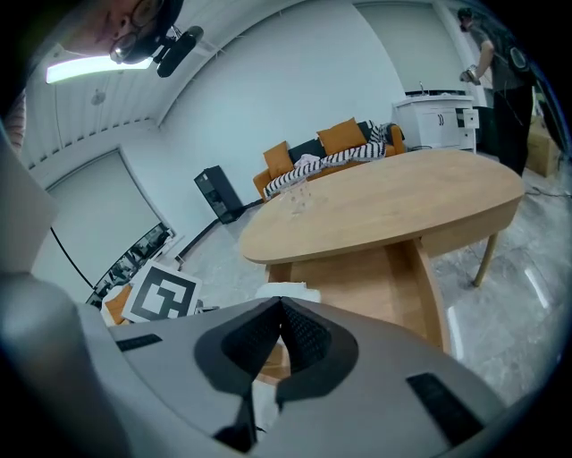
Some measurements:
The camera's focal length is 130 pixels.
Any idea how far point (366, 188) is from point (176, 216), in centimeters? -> Around 295.2 centimeters.
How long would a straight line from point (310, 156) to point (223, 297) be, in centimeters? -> Roughly 176.0 centimeters.
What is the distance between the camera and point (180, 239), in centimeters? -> Roughly 221.1 centimeters.
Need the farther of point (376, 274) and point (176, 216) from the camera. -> Point (176, 216) is further away.
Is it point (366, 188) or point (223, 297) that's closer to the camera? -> Should be point (366, 188).
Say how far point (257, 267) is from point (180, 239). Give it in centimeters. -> I'd say 212.3 centimeters.
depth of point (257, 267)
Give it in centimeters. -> 100.7 centimeters or so.
